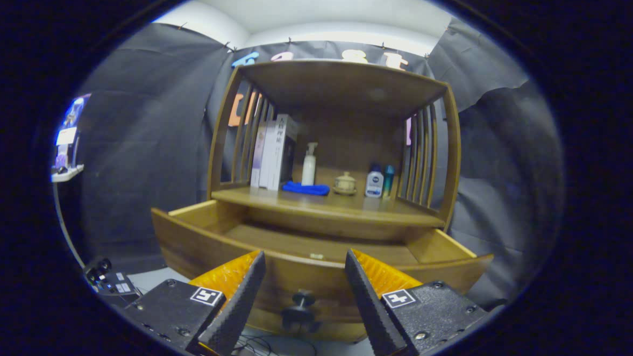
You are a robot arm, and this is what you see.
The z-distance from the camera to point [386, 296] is 0.061 m.
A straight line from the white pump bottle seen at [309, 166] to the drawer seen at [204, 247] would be 0.494 m long.
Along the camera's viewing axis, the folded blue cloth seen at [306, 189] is 0.525 m out.
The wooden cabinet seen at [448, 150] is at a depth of 0.307 m.
